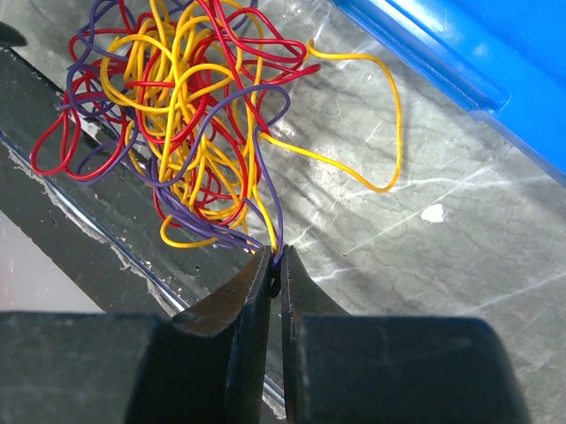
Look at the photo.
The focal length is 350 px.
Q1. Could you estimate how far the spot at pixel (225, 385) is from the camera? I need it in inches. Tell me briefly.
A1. Somewhere near 2.7 inches.

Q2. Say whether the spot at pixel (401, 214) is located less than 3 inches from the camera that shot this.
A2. nope

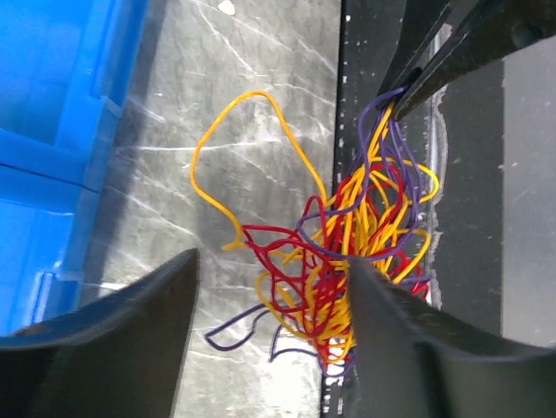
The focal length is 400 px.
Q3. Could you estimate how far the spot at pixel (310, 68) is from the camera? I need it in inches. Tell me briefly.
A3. Somewhere near 9.9 inches.

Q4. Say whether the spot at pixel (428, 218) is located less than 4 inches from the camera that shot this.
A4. nope

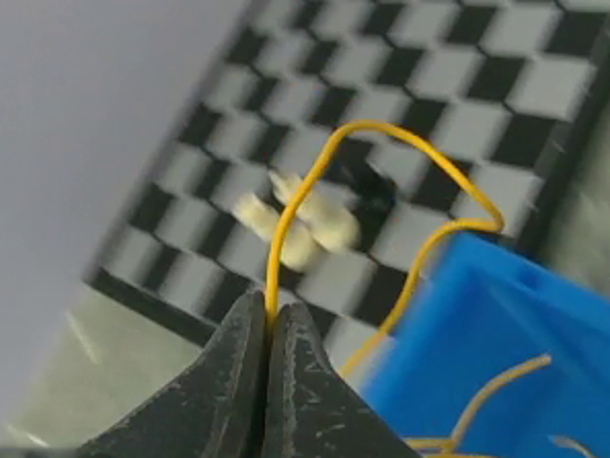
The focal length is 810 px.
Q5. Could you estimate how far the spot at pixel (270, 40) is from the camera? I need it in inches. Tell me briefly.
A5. Somewhere near 23.6 inches.

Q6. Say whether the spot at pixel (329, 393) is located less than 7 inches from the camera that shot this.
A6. yep

